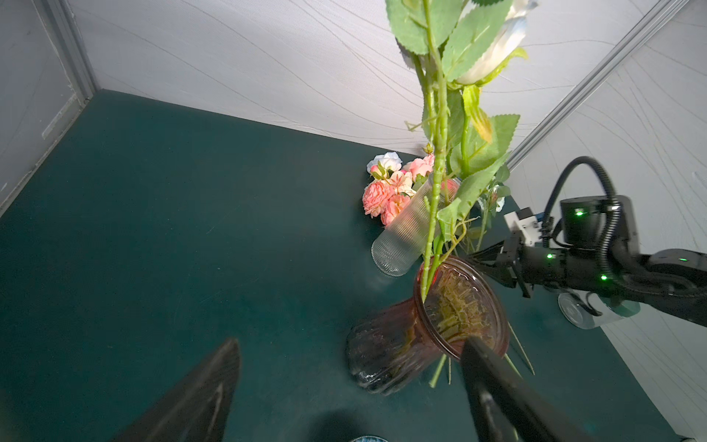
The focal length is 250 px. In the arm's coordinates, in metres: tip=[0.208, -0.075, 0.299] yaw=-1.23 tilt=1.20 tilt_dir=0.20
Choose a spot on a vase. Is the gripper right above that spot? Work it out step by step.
Vase: pixel (398, 339)
Spot straight below the gripper: (271, 414)
Gap right in the picture ≈ 0.111 m
Gap up in the picture ≈ 0.055 m
Picture right, in the arm's axes = (cos(yaw), sin(yaw)) = (cos(-1.23), sin(-1.23)) = (0.334, -0.942)
Picture up, in the arm's axes = (-sin(yaw), cos(yaw)) = (0.942, 0.334)
Move = gap right × picture right + gap up × picture up = 0.111 × (0.334, -0.942) + 0.055 × (0.942, 0.334) = (0.089, -0.086) m
New position = tip + move = (0.208, -0.075) + (0.089, -0.086) = (0.297, -0.161) m
Length of the move = √(0.089² + (-0.086)²) = 0.124 m
Lined up (within 0.02 m)? 0.124 ≥ 0.02, so no
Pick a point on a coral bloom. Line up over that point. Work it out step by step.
Coral bloom: pixel (379, 190)
Spot straight below the gripper: (271, 414)
Gap right in the picture ≈ 0.139 m
Gap up in the picture ≈ 0.338 m
Picture right, in the arm's axes = (cos(yaw), sin(yaw)) = (cos(-1.23), sin(-1.23)) = (0.334, -0.942)
Picture up, in the arm's axes = (-sin(yaw), cos(yaw)) = (0.942, 0.334)
Move = gap right × picture right + gap up × picture up = 0.139 × (0.334, -0.942) + 0.338 × (0.942, 0.334) = (0.365, -0.018) m
New position = tip + move = (0.208, -0.075) + (0.365, -0.018) = (0.573, -0.093) m
Length of the move = √(0.365² + (-0.018)²) = 0.365 m
Lined up before the move (within 0.02 m)? 0.365 ≥ 0.02, so no
